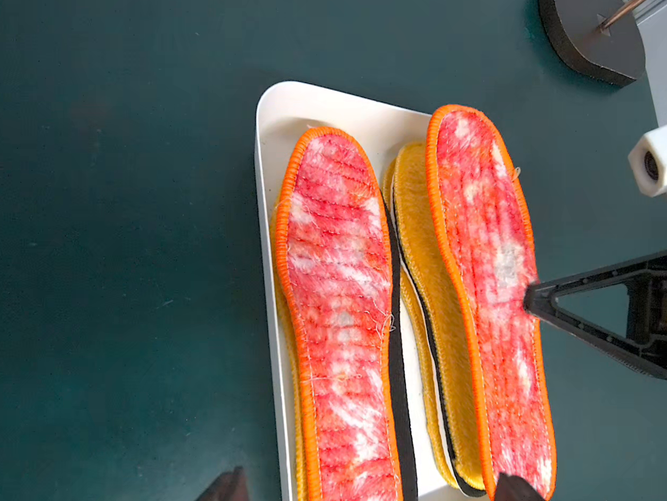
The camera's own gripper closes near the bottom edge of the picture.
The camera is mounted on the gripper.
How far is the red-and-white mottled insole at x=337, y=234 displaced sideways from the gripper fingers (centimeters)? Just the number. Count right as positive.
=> -2.1
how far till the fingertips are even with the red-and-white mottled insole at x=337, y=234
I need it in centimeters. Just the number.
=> 13.3
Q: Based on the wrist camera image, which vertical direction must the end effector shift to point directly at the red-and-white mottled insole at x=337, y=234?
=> up
